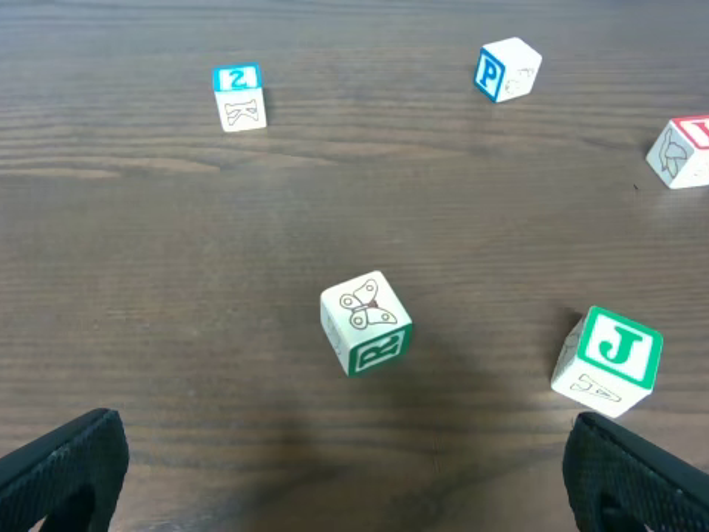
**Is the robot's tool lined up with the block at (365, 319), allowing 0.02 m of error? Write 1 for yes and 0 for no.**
0

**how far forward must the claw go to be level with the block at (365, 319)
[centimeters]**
~9.9 cm

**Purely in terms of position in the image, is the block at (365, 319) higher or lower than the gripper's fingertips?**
higher

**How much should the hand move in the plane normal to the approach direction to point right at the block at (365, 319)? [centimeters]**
right: 1.1 cm / down: 3.5 cm

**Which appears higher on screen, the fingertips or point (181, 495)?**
the fingertips

